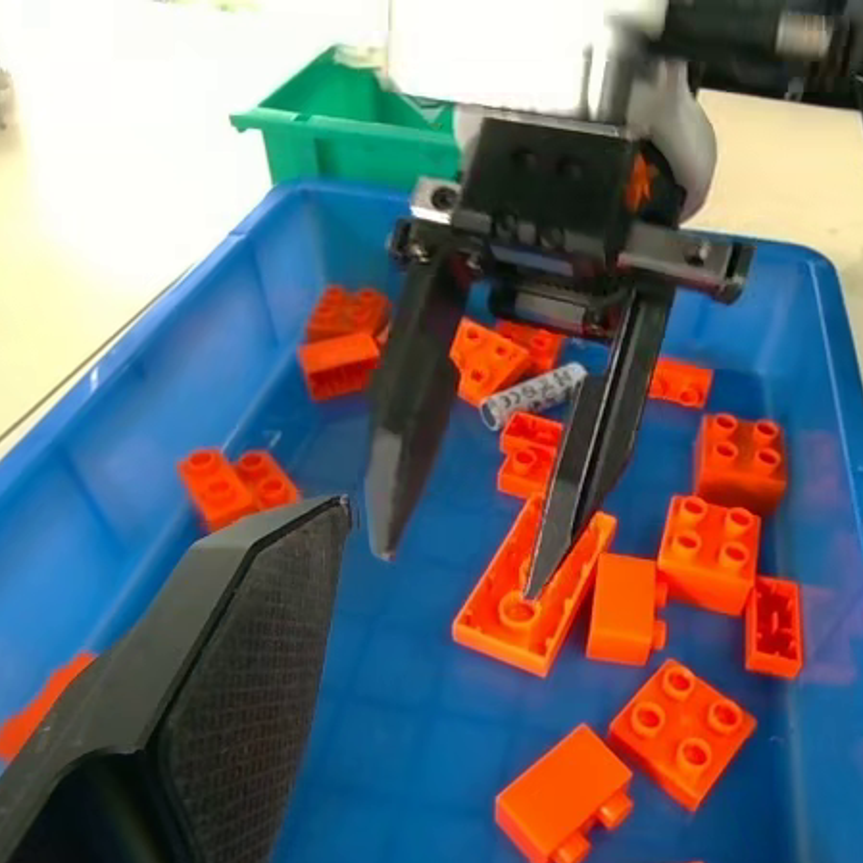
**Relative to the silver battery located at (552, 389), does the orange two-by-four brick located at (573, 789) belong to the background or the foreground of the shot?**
the foreground

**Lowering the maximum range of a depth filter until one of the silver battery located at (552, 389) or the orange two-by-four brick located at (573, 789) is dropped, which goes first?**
the silver battery

